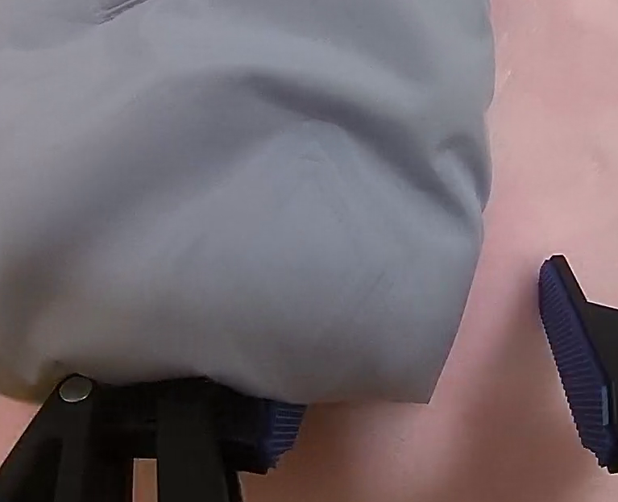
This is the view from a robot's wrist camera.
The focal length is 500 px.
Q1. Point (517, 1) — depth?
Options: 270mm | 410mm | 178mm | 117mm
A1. 117mm

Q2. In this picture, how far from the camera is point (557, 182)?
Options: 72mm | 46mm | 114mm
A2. 114mm

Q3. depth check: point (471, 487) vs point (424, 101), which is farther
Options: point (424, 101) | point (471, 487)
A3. point (471, 487)

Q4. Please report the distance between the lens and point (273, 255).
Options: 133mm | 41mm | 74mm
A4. 74mm

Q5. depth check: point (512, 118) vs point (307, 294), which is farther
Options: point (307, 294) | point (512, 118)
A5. point (512, 118)

